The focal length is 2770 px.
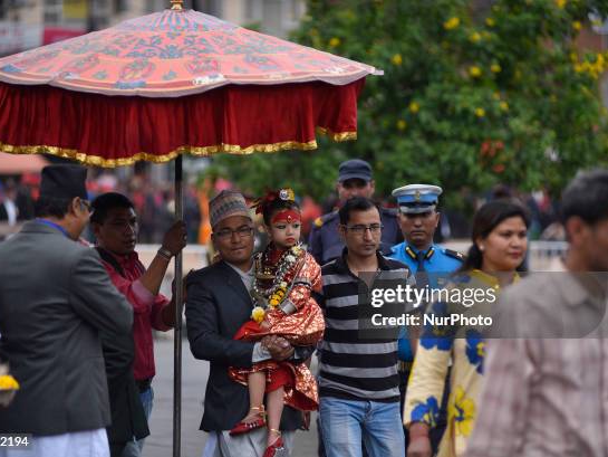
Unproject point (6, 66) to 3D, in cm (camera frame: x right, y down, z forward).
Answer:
(-153, -83, 1424)

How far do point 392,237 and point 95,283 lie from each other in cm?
822

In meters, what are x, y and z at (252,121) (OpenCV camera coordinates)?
(-0.26, -0.54, 14.00)

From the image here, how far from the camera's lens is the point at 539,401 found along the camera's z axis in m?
8.94

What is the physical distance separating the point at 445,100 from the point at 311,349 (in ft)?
53.7

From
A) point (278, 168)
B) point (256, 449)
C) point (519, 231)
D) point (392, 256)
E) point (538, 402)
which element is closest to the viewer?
point (538, 402)

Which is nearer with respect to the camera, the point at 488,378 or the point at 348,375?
the point at 488,378

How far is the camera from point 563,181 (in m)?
31.9

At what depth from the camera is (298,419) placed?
14.9 metres

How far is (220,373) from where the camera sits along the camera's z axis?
14702mm

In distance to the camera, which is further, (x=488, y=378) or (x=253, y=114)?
(x=253, y=114)

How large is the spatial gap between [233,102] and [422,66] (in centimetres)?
1832

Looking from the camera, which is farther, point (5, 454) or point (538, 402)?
point (5, 454)

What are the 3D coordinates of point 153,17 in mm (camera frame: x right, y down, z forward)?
(-835, -1170, 15373)

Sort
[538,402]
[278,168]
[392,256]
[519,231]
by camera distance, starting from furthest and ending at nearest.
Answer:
1. [278,168]
2. [392,256]
3. [519,231]
4. [538,402]

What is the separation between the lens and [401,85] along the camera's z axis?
32.2 metres

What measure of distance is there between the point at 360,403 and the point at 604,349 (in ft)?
21.6

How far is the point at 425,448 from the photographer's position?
37.5ft

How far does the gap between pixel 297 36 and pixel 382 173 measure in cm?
267

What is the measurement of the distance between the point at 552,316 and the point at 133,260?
7.08 meters

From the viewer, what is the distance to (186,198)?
71.6m

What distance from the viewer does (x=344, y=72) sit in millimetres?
14438

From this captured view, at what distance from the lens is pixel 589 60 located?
105 feet
